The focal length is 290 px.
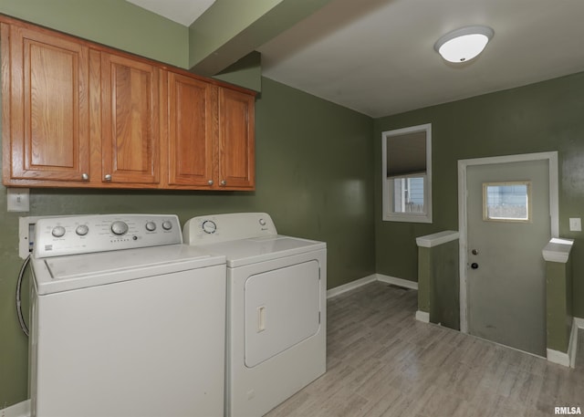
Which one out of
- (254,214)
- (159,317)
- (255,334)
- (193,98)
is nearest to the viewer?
(159,317)

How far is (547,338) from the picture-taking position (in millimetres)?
2271

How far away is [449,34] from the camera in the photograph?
2109mm

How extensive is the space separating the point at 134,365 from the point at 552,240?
11.8ft

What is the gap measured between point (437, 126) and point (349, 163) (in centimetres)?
120

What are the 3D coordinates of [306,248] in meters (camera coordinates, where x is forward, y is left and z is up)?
(1.93, -0.10, -0.27)

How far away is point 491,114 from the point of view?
3305mm

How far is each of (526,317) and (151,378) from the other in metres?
3.62

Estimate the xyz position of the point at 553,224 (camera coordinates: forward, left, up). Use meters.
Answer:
(2.91, -2.65, -0.16)

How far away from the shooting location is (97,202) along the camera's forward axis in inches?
77.2

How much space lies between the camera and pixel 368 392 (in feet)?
6.30

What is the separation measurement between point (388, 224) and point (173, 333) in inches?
136

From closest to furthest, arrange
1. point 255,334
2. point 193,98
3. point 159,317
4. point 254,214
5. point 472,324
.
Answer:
point 159,317 < point 255,334 < point 193,98 < point 254,214 < point 472,324

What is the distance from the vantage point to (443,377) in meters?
2.07

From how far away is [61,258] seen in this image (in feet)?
4.85

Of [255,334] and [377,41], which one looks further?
[377,41]

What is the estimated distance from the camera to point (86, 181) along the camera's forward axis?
65.2 inches

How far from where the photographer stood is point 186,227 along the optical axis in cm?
206

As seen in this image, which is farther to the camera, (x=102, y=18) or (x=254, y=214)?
(x=254, y=214)

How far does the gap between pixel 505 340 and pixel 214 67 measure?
3975 mm

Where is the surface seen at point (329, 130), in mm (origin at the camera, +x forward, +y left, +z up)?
(3596, -475, 984)

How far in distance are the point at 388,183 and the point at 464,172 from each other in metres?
0.98
